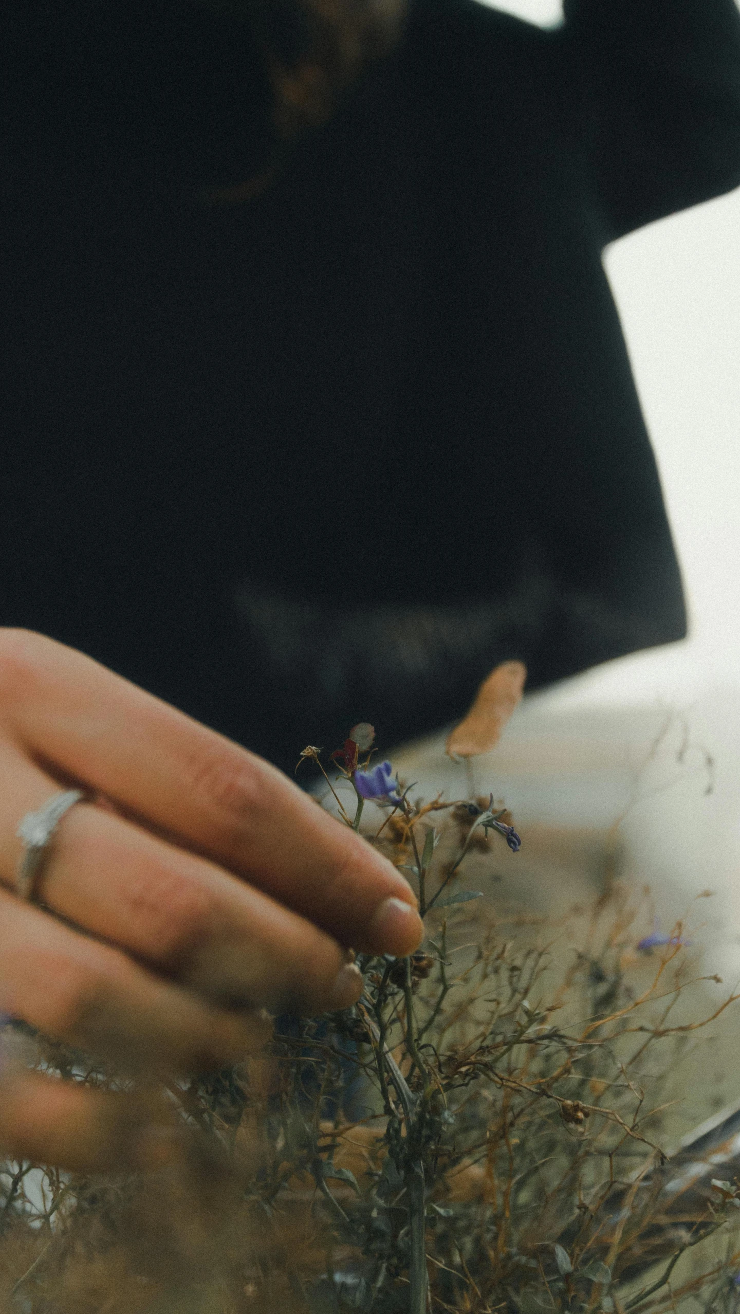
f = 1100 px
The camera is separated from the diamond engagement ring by 0.17 meters.
